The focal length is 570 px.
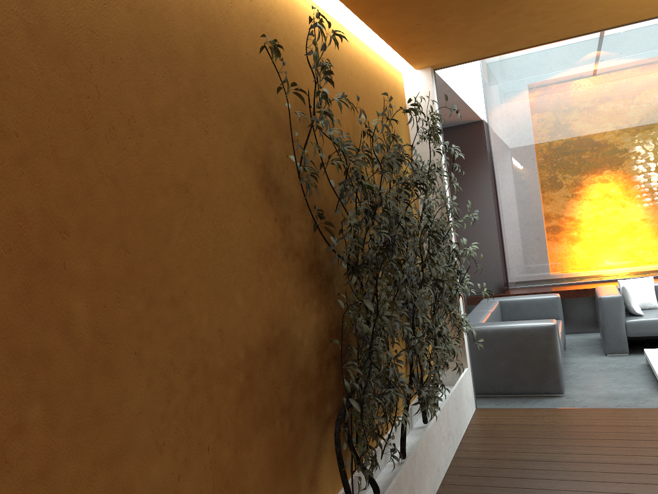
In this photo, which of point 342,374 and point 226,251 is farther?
point 342,374

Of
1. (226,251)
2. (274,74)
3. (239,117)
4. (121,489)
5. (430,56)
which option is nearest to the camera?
(121,489)

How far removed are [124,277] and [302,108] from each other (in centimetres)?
159

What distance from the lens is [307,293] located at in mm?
2745

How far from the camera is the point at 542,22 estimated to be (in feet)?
13.5

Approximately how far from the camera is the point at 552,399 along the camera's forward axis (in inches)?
198

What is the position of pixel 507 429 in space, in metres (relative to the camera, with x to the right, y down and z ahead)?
(1.38, 1.41, 4.42)

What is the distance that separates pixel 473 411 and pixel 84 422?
405cm

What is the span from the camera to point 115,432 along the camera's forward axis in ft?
5.10

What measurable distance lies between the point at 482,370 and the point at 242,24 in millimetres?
3959

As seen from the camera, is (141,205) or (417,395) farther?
(417,395)

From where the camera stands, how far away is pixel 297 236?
2.72m

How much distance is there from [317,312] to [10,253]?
1672mm

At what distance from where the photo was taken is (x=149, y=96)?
1839mm

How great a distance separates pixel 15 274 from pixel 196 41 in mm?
1173

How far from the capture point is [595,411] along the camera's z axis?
4.57 m

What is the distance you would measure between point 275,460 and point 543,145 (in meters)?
6.90

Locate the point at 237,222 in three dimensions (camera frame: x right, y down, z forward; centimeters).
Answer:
(-36, -9, 224)

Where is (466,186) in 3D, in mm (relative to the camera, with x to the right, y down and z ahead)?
(1912, -837, 7941)

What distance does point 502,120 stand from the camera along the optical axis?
26.8ft

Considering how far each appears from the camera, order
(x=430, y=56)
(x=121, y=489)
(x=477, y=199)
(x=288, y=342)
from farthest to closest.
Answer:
(x=477, y=199) → (x=430, y=56) → (x=288, y=342) → (x=121, y=489)

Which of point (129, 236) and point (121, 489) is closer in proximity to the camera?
point (121, 489)

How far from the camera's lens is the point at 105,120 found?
1648 mm
